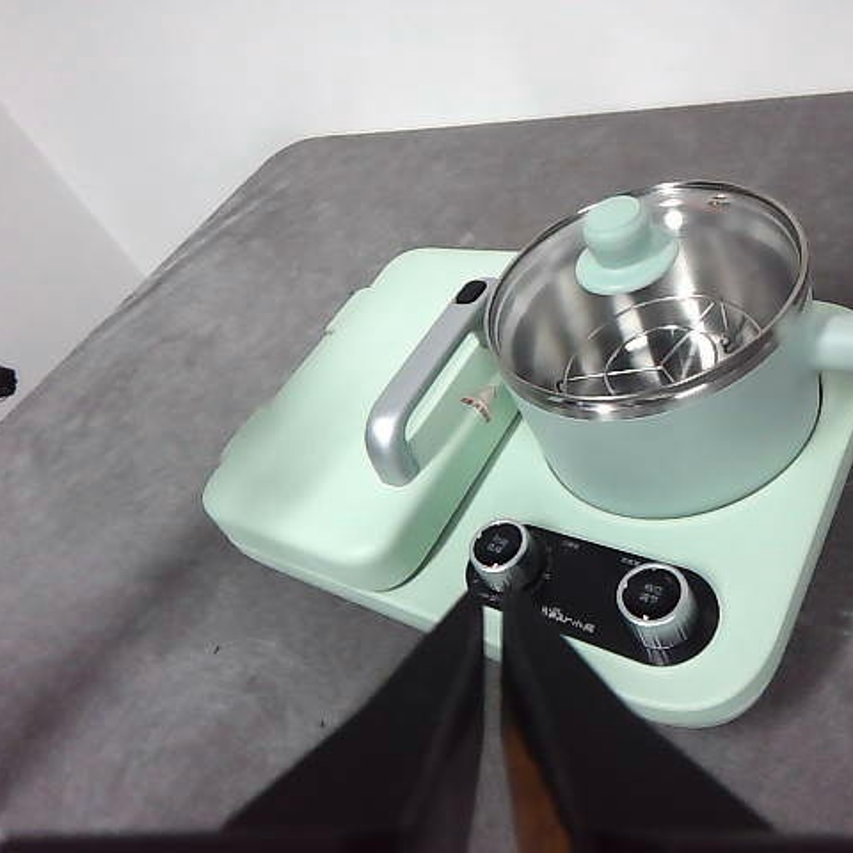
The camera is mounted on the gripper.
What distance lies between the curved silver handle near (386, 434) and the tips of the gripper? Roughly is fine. That's about 0.31 m.
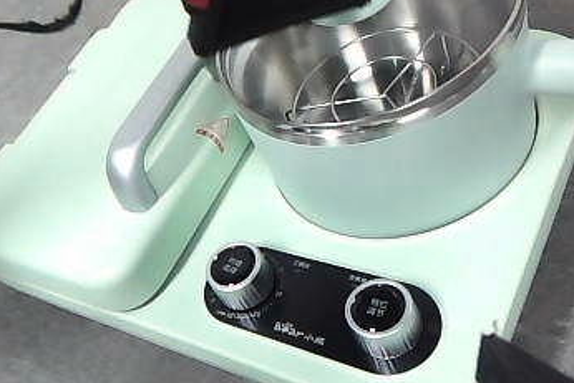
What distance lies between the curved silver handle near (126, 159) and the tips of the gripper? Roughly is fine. That's about 0.31 m.
